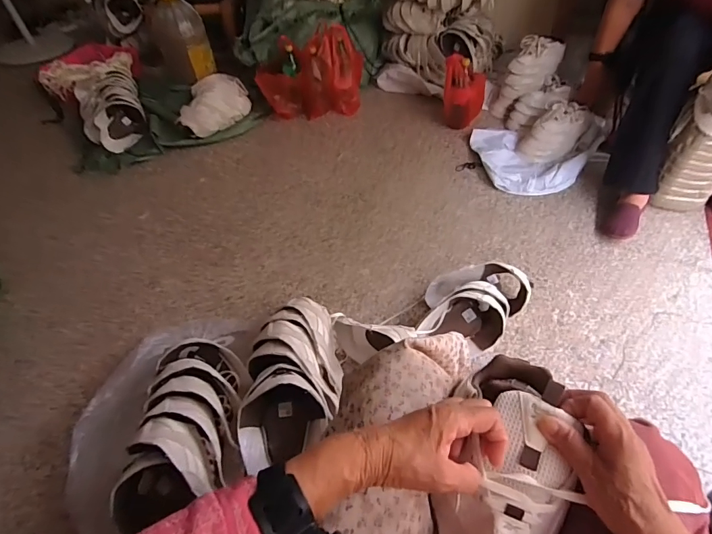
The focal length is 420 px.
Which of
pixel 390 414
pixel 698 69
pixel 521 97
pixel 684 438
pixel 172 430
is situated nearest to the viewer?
pixel 390 414

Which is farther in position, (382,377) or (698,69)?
(698,69)

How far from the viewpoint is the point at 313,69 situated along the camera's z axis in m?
1.53

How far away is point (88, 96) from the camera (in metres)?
1.57

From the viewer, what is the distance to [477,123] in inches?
63.59

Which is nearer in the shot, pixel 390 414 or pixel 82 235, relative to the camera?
pixel 390 414

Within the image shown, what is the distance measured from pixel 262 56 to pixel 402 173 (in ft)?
2.51

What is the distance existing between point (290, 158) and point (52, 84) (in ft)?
3.22

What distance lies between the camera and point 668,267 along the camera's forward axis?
43.34 inches

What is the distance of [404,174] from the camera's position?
1.41 meters

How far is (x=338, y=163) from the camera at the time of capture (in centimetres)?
146.4

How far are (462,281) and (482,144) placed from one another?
2.189 feet

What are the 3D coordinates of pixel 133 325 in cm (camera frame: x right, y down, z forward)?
(-54.3, 14.2, 104.9)

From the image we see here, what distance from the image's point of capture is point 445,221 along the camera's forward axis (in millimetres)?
1243

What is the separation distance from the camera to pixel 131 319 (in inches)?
41.60

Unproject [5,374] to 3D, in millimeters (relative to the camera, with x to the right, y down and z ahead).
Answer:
(-745, 229, 925)

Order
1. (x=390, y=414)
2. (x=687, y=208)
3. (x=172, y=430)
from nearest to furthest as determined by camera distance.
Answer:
(x=390, y=414) < (x=172, y=430) < (x=687, y=208)

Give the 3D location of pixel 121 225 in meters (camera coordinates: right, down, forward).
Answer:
(-0.695, -0.123, 1.279)

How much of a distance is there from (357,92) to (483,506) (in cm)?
160.1

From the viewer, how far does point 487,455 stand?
36.6 centimetres

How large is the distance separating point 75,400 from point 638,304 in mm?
1311

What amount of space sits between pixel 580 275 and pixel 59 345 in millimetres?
1306

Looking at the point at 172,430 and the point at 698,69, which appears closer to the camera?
the point at 172,430
